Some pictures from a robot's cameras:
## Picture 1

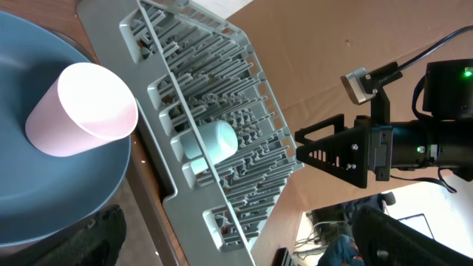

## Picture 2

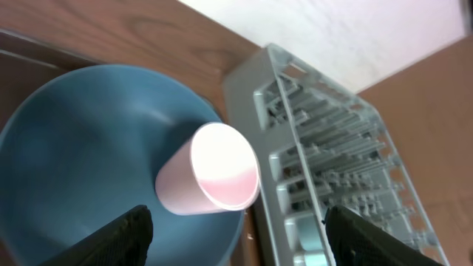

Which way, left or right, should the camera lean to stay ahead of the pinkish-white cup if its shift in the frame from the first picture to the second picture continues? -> right
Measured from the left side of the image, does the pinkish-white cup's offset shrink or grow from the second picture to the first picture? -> shrink
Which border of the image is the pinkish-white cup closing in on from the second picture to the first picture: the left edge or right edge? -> left edge
